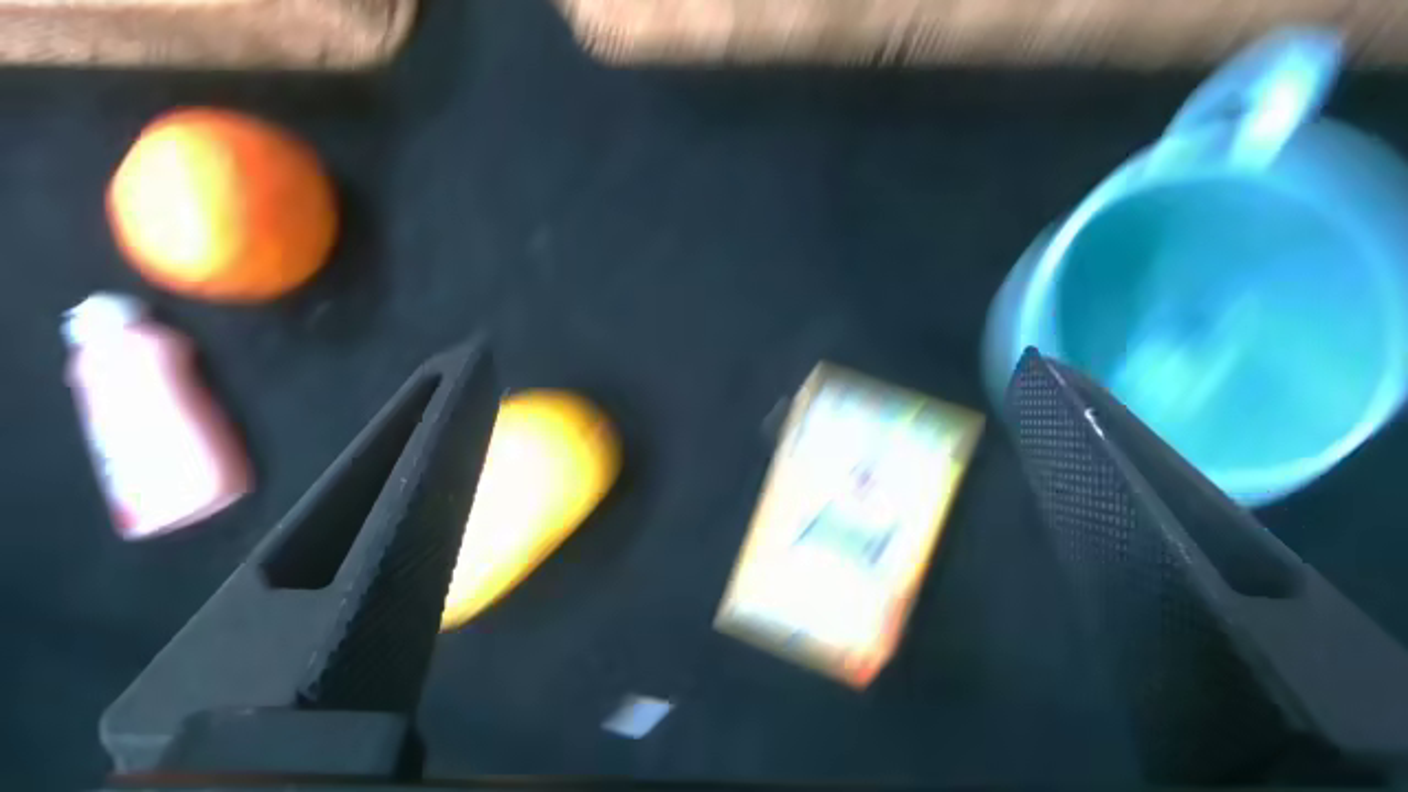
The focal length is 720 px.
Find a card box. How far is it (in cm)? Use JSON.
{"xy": [854, 524], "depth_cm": 25.8}
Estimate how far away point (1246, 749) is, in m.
0.07
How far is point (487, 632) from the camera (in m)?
0.32
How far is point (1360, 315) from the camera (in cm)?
16.4
